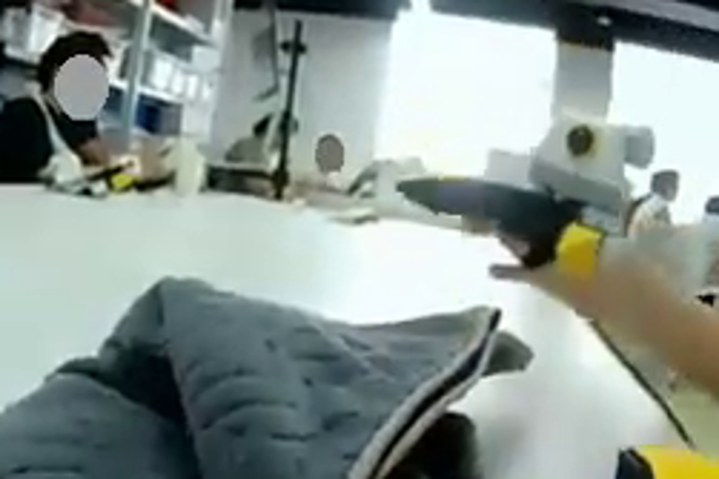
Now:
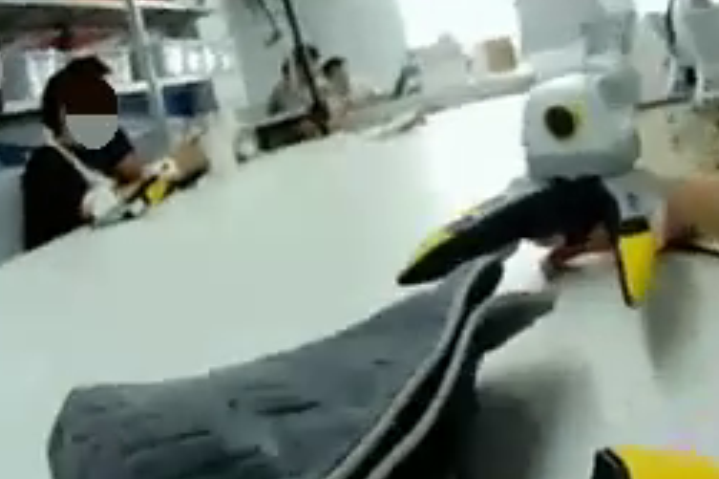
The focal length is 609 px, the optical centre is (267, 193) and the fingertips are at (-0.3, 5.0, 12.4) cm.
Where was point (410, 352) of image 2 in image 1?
[448, 340]
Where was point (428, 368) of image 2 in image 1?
[472, 349]
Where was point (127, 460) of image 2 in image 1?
[256, 332]
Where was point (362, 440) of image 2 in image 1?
[441, 370]
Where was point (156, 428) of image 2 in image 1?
[274, 318]
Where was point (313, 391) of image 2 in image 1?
[372, 344]
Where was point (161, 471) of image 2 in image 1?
[285, 348]
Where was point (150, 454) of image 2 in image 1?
[273, 334]
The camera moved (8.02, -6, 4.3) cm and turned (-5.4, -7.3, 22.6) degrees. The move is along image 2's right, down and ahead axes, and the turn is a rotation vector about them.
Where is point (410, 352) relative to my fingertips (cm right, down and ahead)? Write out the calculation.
Same point in image 1: (448, 340)
Lens distortion: small
Corrected for the turn = (448, 340) rotated by (5.4, 7.3, -22.6) degrees = (565, 189)
Shift in y = 189 - 352 = -163 px
Pixels from centre = 189 - 193 = -4 px
Depth = (focal length * move down - pixels from centre * move ahead) / shift = (609 * (-6) - (-4) * 4.3) / (-163) = (-3654 - (-17.2)) / (-163) = -3636.8 / (-163) = 22.3 cm
Right of the camera: about 5.5 cm
Down from the camera: about 6.1 cm
From the fingertips = (right, down, depth) - fingertips = (5.5, 6.1, 22.3) - (-0.3, 5.0, 12.4) = (5.8, 1.1, 9.9) cm
Between the fingers? no
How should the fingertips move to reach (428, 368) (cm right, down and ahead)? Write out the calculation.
Same point in image 1: (472, 349)
Lens distortion: large, but it mostly cancels out here
Corrected for the turn = (472, 349) rotated by (5.4, 7.3, -22.6) degrees = (593, 188)
Shift in y = 188 - 368 = -180 px
Pixels from centre = 188 - 193 = -5 px
Depth = (focal length * move down - pixels from centre * move ahead) / shift = (609 * (-6) - (-5) * 4.3) / (-180) = (-3654 - (-21.5)) / (-180) = -3632.5 / (-180) = 20.2 cm
Right of the camera: about 5.6 cm
Down from the camera: about 6.1 cm
From the fingertips = (right, down, depth) - fingertips = (5.6, 6.1, 20.2) - (-0.3, 5.0, 12.4) = (5.9, 1.1, 7.8) cm
Between the fingers? no
